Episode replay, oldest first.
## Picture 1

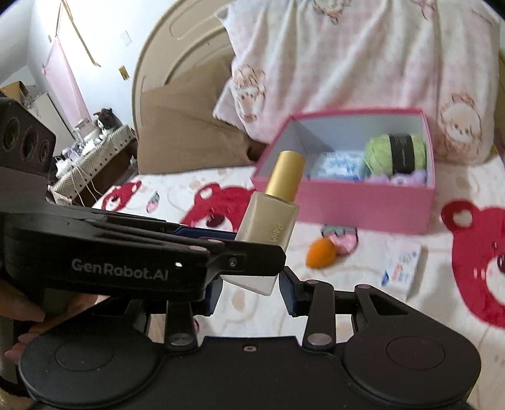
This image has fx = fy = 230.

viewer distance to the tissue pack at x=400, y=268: 26.5cm
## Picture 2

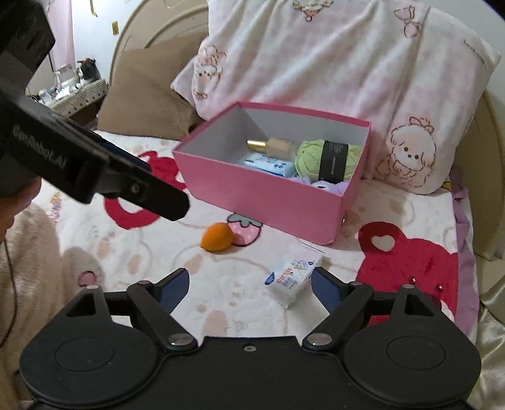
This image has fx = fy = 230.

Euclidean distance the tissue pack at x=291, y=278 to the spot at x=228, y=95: 41.2cm
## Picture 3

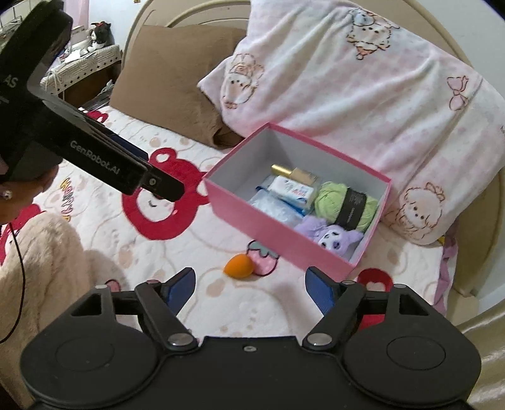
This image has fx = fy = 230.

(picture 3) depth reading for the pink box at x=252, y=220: 39.1cm
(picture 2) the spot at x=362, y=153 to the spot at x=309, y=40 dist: 25.6cm
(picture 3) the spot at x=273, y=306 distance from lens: 37.4cm
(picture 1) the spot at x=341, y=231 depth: 37.2cm
